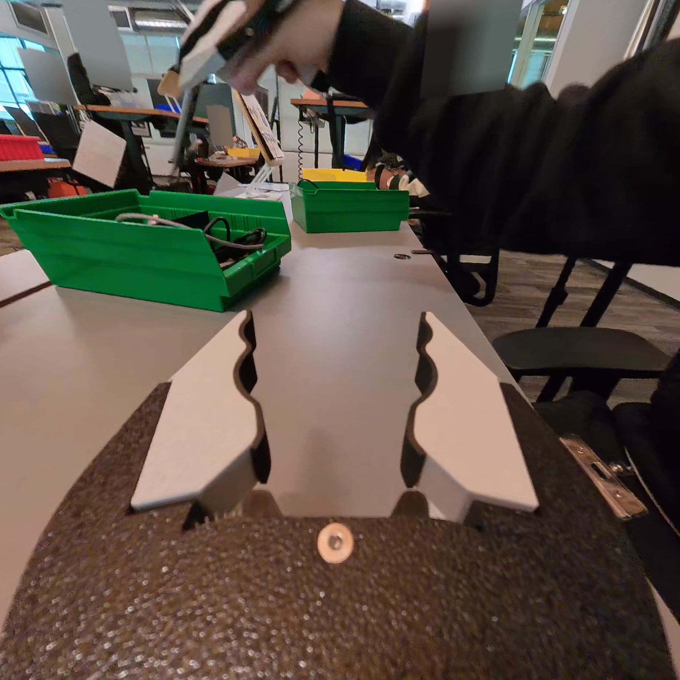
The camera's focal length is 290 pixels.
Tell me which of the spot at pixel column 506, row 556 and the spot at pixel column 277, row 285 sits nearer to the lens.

The spot at pixel column 506, row 556

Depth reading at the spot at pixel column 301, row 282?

463 millimeters

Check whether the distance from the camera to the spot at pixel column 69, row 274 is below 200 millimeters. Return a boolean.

False

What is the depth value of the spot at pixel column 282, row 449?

204 millimeters

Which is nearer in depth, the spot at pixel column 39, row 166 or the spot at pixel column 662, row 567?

The spot at pixel column 662, row 567

